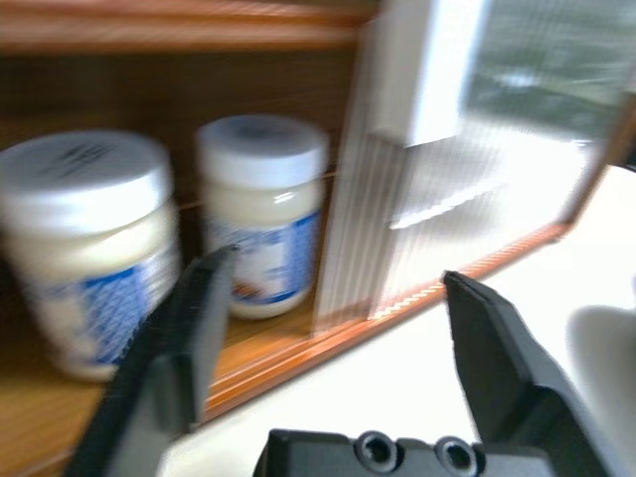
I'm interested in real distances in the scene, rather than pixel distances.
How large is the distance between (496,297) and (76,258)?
0.141 m

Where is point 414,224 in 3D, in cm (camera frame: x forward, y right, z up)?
(19.7, 4.8, 0.8)

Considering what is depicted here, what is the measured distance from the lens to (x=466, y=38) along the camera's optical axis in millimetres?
129

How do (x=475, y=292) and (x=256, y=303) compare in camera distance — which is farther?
(x=256, y=303)

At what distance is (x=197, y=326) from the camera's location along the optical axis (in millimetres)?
75

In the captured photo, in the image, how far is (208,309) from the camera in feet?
0.264

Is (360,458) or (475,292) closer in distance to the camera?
(360,458)

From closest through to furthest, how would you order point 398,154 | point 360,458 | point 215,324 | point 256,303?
point 360,458 → point 215,324 → point 398,154 → point 256,303

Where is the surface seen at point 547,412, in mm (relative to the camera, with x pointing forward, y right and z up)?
(73, 43, -33)

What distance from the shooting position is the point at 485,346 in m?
0.087

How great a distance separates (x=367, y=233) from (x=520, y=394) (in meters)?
0.117

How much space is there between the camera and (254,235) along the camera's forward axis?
18.9 cm

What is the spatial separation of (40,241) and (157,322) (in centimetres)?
9.3

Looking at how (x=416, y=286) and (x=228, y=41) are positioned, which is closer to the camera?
(x=228, y=41)

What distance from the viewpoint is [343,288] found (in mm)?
210

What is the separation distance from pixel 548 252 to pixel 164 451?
1.117 ft

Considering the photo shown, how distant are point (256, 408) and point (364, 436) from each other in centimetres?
14.0

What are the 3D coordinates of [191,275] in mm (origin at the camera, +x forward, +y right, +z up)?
(87, -28, -8)

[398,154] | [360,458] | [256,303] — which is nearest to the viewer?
[360,458]

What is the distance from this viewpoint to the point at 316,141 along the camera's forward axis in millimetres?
183

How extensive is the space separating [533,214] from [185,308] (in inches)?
12.16

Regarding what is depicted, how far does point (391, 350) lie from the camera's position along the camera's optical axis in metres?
0.223

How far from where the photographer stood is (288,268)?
0.210 m
